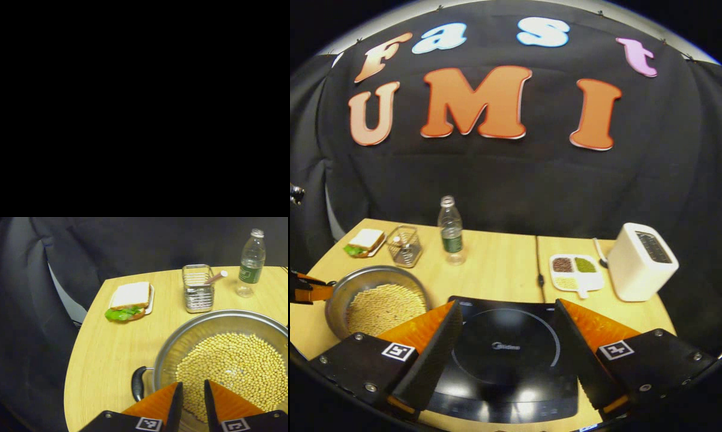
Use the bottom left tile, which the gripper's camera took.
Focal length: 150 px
### Report the point-to-point distance between the spot at pixel column 285, row 275 and the spot at pixel column 261, row 244. In cm, please. Leave out the unit.
28.0

### Report the point-to-point distance between the spot at pixel column 111, row 382 and the spot at pixel column 254, row 324. In cm, please. Leave out the unit.
32.6

### Report the point-to-point distance between the spot at pixel column 136, row 272 and the spot at pixel column 264, row 377. In cm, please. Leave out the unit.
56.4

### At what distance from the camera does the spot at pixel column 285, row 275 appear, in cm? Leave out the unit.
32.9

### Which one is less deep in the scene, the spot at pixel column 264, row 377 or the spot at pixel column 136, row 272?
spot at pixel column 264, row 377

### Checking: how far is the spot at pixel column 183, row 322 from my camera right now, in cm? Leave out the unit.
35.0

